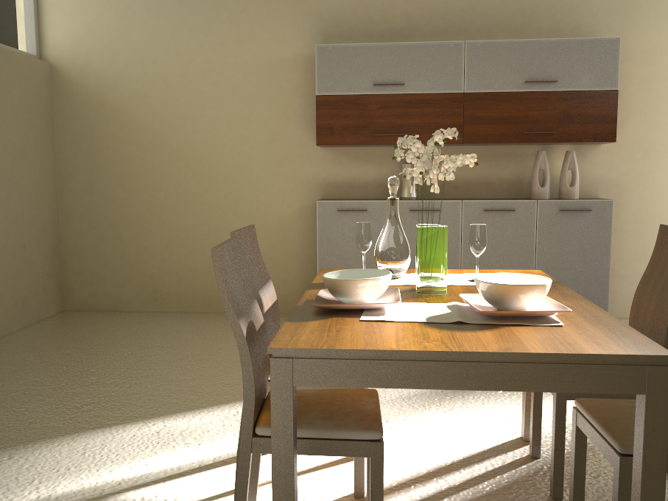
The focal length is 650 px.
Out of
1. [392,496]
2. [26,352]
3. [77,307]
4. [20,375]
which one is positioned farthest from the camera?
[77,307]

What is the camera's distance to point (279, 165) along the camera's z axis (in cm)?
561

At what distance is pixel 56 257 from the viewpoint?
5.76 m

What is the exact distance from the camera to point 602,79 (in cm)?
499

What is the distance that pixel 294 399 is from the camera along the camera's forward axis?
5.63 feet

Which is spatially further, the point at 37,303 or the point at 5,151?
the point at 37,303

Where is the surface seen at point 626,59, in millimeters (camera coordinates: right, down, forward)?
(2349, -1533, 5286)

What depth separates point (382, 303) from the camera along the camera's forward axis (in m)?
2.04

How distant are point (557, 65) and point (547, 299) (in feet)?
11.3

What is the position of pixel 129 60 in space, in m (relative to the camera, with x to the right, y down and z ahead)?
(-1.77, -1.64, 5.61)

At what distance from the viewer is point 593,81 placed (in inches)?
197

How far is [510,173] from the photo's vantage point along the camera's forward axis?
17.9 feet

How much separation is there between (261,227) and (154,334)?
1.31m

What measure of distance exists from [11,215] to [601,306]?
15.4 feet

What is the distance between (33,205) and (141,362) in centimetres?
198

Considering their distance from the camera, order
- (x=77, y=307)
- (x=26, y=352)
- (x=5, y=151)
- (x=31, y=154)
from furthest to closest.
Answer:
(x=77, y=307) → (x=31, y=154) → (x=5, y=151) → (x=26, y=352)

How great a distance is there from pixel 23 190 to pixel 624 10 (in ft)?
16.5

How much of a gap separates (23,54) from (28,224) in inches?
56.5

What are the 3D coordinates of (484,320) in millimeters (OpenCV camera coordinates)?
(448, 208, 1944)

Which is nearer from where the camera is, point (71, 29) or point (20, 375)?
point (20, 375)

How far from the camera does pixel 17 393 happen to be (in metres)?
3.69

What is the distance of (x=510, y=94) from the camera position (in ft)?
16.6

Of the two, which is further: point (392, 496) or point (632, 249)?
point (632, 249)
